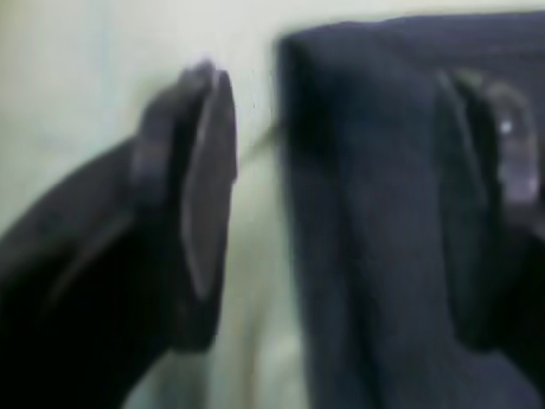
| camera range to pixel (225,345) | 168 millimeters |
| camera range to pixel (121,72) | 182 millimeters |
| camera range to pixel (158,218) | 82 millimeters |
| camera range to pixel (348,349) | 163 millimeters |
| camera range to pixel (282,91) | 180 millimeters |
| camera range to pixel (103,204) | 84 millimeters |
